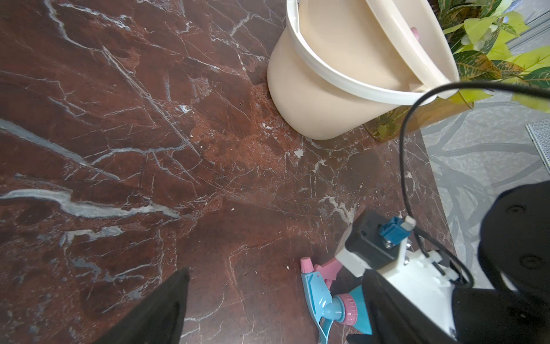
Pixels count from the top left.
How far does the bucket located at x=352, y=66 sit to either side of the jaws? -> 3.1 in to the right
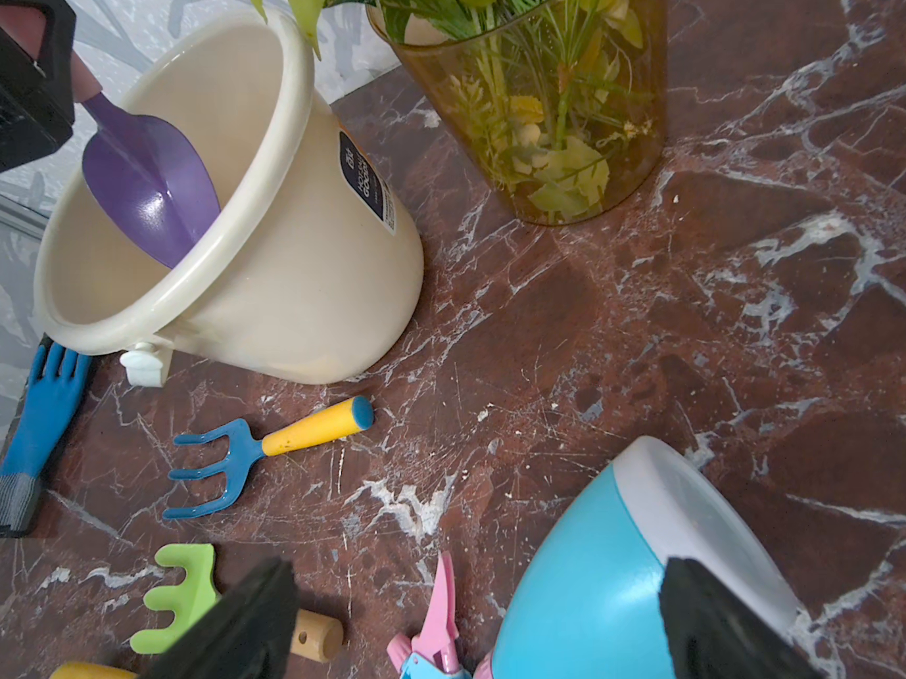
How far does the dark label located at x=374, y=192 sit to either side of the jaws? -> 2.8 in to the left
